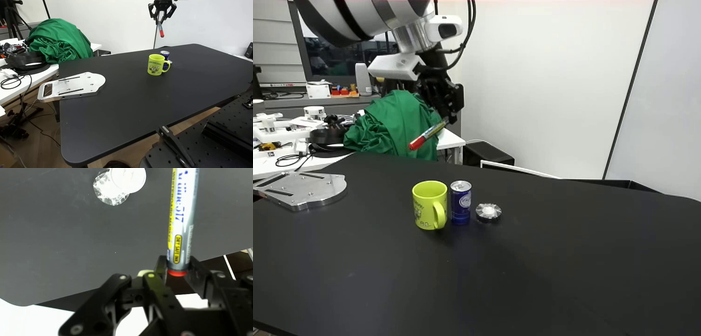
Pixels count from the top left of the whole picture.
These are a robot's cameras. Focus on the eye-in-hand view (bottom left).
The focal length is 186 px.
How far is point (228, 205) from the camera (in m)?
0.412
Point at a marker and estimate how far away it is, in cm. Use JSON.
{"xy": [183, 209], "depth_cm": 13.6}
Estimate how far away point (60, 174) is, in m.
0.379
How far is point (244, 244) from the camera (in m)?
0.488
